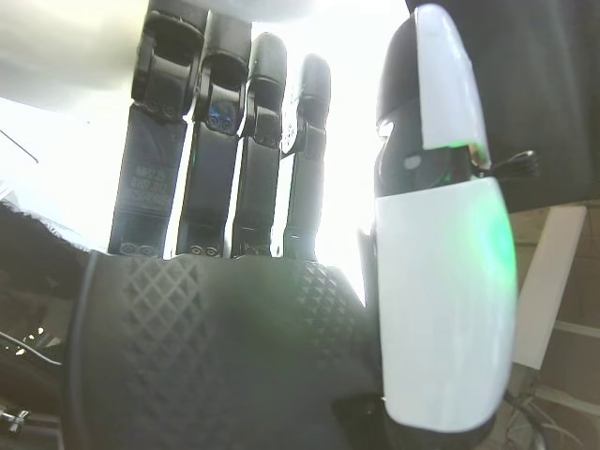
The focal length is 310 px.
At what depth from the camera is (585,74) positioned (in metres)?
0.66

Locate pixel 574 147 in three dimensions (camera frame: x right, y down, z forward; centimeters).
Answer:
(69.7, -26.3, 80.0)

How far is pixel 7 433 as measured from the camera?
0.34m

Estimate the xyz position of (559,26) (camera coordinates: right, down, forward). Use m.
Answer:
(0.505, -0.447, 0.605)

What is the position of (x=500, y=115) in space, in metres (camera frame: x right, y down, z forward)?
(0.482, -0.333, 0.778)

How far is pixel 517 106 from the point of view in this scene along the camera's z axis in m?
0.74

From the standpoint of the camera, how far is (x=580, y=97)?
0.70 meters

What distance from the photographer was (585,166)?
83.2 centimetres

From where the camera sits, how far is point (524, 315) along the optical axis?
1.74 meters

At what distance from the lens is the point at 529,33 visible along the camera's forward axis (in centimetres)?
62.4

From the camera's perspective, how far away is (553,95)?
2.338 feet

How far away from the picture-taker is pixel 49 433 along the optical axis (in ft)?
1.19
